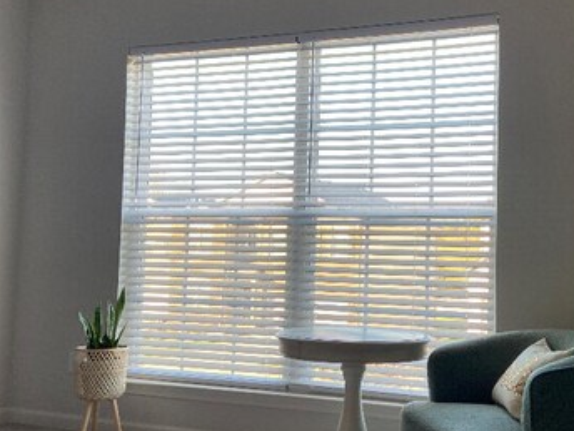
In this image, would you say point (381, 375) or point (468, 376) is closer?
point (468, 376)

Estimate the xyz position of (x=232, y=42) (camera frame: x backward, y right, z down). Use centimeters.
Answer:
(-442, -29, -94)

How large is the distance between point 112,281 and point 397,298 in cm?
172

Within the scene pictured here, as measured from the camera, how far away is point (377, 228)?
3.97 meters

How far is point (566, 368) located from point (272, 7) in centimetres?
259

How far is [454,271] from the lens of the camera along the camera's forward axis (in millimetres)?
3760

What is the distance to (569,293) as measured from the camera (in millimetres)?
3438

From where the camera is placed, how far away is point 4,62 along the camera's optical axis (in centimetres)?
491

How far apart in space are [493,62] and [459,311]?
1197 millimetres

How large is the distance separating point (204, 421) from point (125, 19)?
2322mm

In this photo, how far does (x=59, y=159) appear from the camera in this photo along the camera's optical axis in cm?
492

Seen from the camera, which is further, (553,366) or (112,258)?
(112,258)

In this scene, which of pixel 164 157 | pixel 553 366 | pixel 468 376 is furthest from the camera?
pixel 164 157

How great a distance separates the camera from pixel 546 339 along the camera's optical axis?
10.5 feet

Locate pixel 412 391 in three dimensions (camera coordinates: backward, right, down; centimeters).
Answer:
(-382, 61, 84)

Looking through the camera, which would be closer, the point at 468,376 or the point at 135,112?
the point at 468,376

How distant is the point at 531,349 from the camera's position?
10.1 feet

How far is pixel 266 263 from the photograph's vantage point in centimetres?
427

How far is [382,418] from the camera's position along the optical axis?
381cm

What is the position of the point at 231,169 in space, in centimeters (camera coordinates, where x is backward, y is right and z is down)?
(-442, -30, -25)

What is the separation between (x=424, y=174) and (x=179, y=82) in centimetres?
159

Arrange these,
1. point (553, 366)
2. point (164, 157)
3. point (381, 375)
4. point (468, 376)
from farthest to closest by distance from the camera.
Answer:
point (164, 157) → point (381, 375) → point (468, 376) → point (553, 366)

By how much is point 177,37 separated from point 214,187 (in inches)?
35.0
